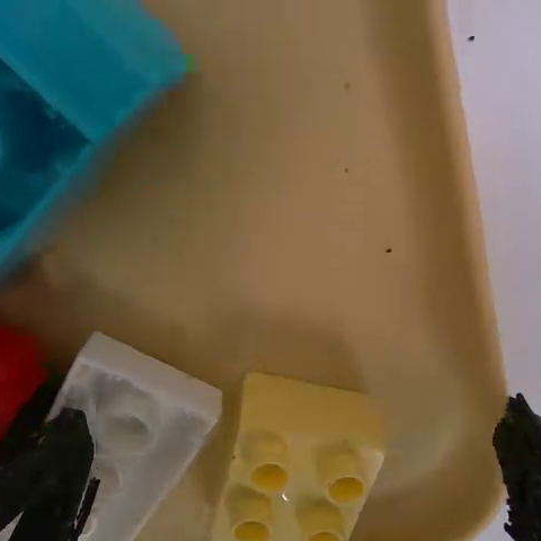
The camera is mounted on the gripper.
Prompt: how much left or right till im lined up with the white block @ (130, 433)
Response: Left: 3.4cm

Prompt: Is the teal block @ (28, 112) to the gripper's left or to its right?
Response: Left

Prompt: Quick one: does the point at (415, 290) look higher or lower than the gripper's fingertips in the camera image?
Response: Higher

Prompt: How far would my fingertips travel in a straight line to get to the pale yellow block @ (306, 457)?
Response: 0.7cm

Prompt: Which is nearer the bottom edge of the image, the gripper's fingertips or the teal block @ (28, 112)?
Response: The gripper's fingertips

